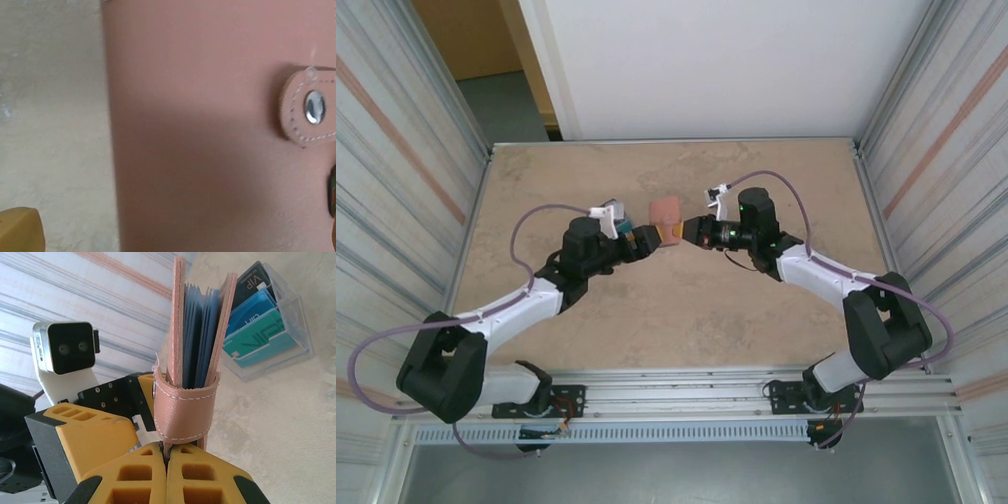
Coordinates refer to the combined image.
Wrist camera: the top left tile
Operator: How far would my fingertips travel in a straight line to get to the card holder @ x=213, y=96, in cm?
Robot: roughly 3 centimetres
